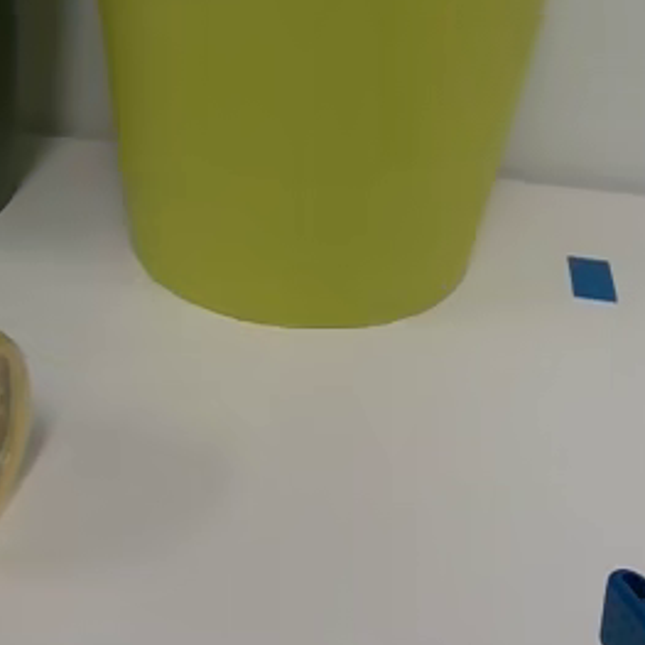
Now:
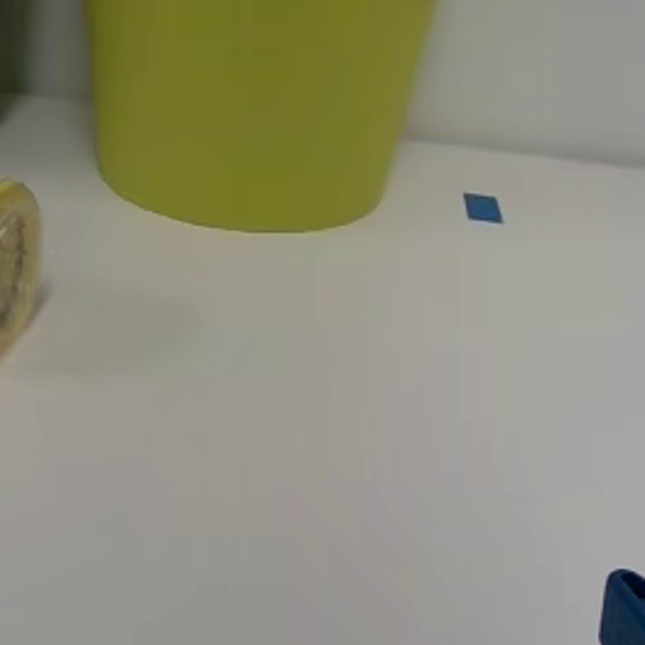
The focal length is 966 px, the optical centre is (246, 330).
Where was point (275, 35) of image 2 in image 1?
[327, 103]
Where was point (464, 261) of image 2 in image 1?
[567, 363]
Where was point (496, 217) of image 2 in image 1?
[607, 291]
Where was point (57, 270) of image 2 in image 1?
[64, 396]
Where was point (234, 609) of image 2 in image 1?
out of view
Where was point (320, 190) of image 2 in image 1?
[387, 277]
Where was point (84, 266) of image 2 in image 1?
[97, 388]
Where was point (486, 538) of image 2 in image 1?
out of view
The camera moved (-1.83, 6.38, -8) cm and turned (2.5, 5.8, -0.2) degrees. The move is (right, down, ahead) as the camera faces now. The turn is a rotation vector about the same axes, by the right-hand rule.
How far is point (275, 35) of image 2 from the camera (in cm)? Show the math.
In image 1: (327, 103)
Lens distortion: small
Corrected for the turn = (327, 103) rotated by (-2.5, -5.8, 0.2) degrees = (229, 148)
Disparity in y = 148 - 35 = 113 px
Pixels from centre = 148 - 330 = -182 px
Depth = (focal length · move down - pixels from centre · move ahead) / disparity = (966 · 6.38 - (-182) · (-8)) / 113 = (6163.08 - 1456) / 113 = 4707.08 / 113 = 41.7 cm
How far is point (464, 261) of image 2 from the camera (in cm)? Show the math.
In image 1: (567, 363)
Lens distortion: small
Corrected for the turn = (567, 363) rotated by (-2.5, -5.8, 0.2) degrees = (462, 405)
Disparity in y = 405 - 261 = 144 px
Pixels from centre = 405 - 330 = 75 px
Depth = (focal length · move down - pixels from centre · move ahead) / disparity = (966 · 6.38 - 75 · (-8)) / 144 = (6163.08 - (-600)) / 144 = 6763.08 / 144 = 47.0 cm
